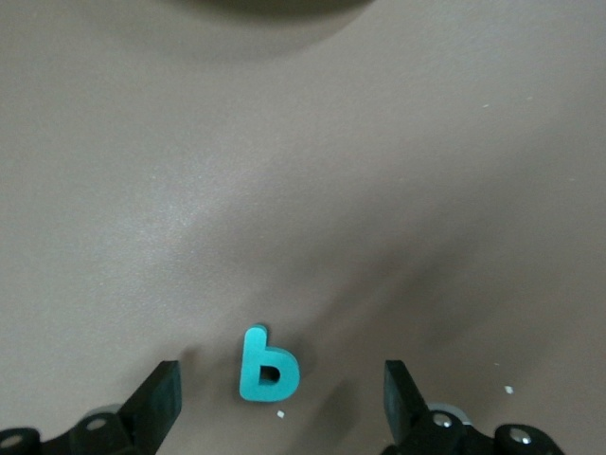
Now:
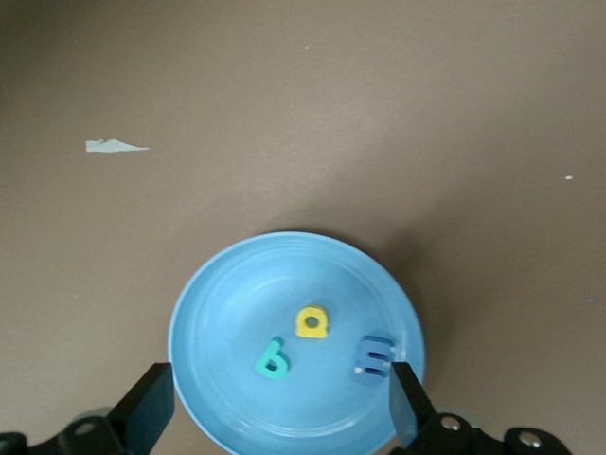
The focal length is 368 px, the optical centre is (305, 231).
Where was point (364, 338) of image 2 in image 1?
out of view
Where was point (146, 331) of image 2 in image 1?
out of view
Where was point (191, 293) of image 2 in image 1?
out of view
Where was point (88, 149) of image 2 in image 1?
out of view
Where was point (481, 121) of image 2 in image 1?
[135, 330]
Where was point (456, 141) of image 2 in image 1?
[96, 363]
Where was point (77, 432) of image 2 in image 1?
on the gripper
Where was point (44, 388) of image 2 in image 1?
out of view
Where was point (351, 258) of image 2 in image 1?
out of view
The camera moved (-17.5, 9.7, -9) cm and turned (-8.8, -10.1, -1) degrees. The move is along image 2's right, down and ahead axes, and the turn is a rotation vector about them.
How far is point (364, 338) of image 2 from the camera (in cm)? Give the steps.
Match in image 1: out of view, so can't triangulate
Depth ~ 28.9 cm
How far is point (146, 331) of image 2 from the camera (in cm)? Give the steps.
Match in image 1: out of view, so can't triangulate
Depth ~ 31.8 cm
